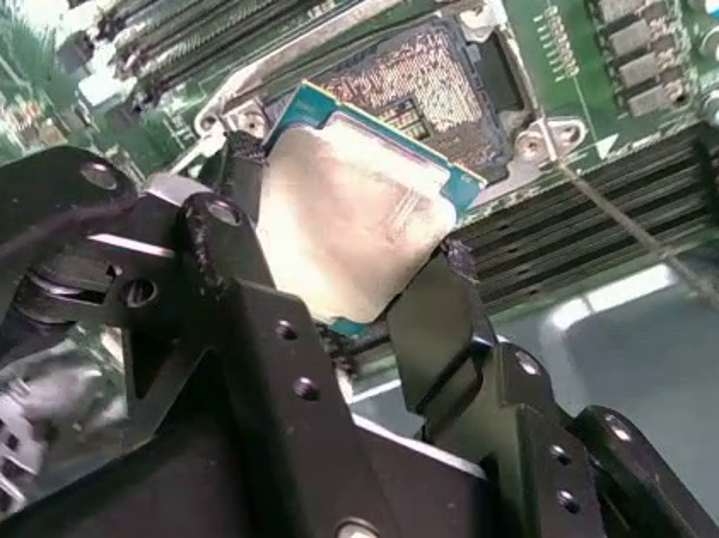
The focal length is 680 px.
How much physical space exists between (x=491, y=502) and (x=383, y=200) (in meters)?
0.069

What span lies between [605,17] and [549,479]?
0.459 ft

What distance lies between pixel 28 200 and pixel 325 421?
0.159ft

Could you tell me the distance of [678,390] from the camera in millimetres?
212

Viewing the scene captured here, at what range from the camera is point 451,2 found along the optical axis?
0.183 metres

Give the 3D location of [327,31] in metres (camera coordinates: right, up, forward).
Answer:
(-0.009, 0.066, 0.186)

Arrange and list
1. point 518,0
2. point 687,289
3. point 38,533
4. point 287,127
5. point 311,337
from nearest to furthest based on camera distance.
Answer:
1. point 38,533
2. point 311,337
3. point 287,127
4. point 518,0
5. point 687,289

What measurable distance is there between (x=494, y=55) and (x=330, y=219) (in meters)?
0.083

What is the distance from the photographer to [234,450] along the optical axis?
0.241 feet

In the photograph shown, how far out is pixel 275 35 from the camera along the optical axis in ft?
0.611

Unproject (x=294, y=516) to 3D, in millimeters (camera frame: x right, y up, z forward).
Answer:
(-6, -23, 62)

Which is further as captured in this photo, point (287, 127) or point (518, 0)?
point (518, 0)

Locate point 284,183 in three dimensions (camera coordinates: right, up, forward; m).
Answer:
(-0.015, 0.017, 0.137)

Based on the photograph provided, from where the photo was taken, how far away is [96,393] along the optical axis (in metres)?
0.279

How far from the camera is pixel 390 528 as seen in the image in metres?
0.067

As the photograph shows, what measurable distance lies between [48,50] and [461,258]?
131 millimetres

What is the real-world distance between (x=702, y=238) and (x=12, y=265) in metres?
0.223

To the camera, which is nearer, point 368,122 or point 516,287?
point 368,122

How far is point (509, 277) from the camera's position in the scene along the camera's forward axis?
24.1cm

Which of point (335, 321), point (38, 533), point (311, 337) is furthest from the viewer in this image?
point (335, 321)

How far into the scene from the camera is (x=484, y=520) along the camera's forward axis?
87 millimetres

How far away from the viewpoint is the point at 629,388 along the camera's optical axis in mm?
220

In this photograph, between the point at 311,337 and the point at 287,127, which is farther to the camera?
the point at 287,127
